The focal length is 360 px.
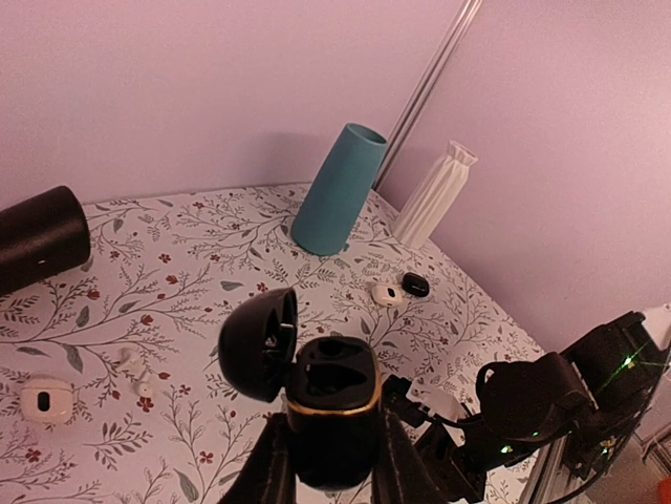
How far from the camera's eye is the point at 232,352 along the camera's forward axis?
0.073 metres

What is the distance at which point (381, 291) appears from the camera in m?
0.571

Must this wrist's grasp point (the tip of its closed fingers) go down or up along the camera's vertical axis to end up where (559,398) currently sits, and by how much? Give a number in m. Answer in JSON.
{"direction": "down", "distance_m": 0.050}

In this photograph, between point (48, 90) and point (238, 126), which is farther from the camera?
point (238, 126)

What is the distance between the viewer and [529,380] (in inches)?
8.44

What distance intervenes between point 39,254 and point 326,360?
1.213 feet

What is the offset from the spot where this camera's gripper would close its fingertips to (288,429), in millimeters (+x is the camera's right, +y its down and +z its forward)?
(-10, -9, -17)

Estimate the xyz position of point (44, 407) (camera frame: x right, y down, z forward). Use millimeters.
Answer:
(-252, 140, 222)

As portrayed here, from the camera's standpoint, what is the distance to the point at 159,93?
0.429m

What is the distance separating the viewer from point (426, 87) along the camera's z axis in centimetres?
80.7

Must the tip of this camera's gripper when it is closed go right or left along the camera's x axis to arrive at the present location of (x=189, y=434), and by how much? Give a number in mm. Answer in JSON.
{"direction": "left", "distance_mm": 138}

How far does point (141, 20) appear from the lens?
337 millimetres

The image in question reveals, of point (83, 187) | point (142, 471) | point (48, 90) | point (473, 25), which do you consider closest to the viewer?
point (142, 471)

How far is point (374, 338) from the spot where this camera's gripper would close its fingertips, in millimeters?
427

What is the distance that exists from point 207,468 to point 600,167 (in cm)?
83.6

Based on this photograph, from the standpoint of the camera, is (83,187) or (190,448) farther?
(83,187)

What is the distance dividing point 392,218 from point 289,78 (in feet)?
1.375

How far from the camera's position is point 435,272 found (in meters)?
0.738

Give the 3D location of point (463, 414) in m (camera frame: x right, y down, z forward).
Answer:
(0.133, 0.167, 0.317)

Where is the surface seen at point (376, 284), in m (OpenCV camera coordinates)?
(0.074, 0.059, 0.581)

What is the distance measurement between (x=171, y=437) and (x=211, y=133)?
0.446 meters

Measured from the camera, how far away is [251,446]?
31.3 cm

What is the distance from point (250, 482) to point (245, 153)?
615 mm

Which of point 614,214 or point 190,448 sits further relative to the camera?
point 614,214

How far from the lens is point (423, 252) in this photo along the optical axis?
77.9cm

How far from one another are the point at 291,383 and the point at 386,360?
437 millimetres

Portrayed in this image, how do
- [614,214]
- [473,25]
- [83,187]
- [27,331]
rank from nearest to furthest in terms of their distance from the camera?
[27,331], [83,187], [614,214], [473,25]
